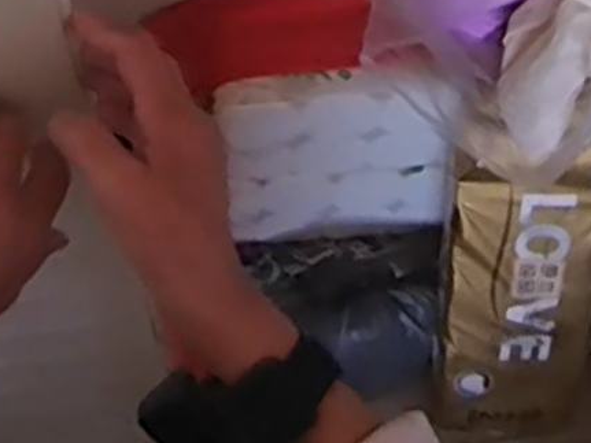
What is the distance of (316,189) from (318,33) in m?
0.228

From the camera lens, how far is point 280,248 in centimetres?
142.4

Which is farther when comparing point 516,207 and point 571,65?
point 516,207

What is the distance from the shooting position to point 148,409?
1.520 feet

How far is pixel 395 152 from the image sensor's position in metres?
1.287

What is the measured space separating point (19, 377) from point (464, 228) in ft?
1.882

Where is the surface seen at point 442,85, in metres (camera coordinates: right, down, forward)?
(0.168, -0.155, 1.116)

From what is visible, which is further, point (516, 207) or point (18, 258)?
point (516, 207)

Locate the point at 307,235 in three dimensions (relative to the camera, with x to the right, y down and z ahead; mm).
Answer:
(19, 20, 1425)

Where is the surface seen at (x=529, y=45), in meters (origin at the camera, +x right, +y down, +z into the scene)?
(0.246, -0.184, 1.017)

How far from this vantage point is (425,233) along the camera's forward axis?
1481 millimetres

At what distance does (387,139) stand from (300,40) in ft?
0.557

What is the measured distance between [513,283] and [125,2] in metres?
0.607

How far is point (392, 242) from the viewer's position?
1.461m

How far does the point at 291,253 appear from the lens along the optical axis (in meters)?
1.427

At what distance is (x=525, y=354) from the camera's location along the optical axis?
1332 millimetres

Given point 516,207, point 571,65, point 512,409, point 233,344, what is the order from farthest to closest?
point 512,409 → point 516,207 → point 571,65 → point 233,344

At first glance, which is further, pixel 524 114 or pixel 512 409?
pixel 512 409

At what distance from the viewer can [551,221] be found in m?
1.203

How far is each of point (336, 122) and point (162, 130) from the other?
787 mm

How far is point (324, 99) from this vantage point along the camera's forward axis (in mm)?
1184

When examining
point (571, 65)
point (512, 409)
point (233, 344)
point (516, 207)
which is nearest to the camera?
point (233, 344)

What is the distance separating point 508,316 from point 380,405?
315 mm
